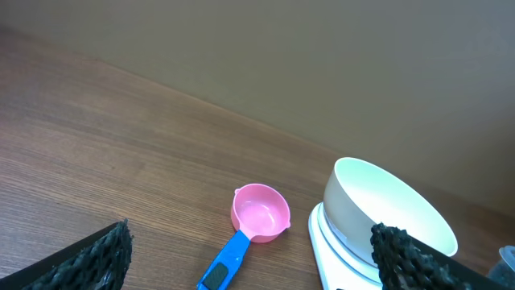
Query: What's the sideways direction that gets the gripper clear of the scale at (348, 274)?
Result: Left
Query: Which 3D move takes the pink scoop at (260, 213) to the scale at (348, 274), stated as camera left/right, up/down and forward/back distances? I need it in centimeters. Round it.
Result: 10 centimetres to the right, 6 centimetres down, 5 centimetres back
